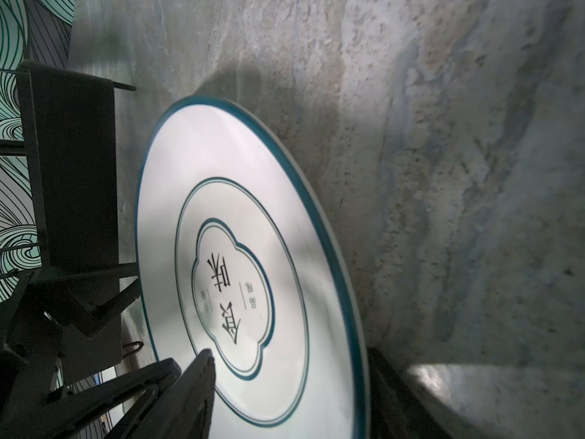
How far from the camera would you say the point at <234, 69> is? Tell me briefly. 131mm from the camera.
How far away does the teal-rimmed white plate located at <306, 267> sit from the point where this was shot? Tell me briefly. Estimated at 98mm.
How much more depth does the point at <94, 187> have than the point at <486, 155>? Tell me briefly. Something like 147mm.
Distance of the point at <481, 369> from the lens? Answer in a sentence. The depth is 73mm.
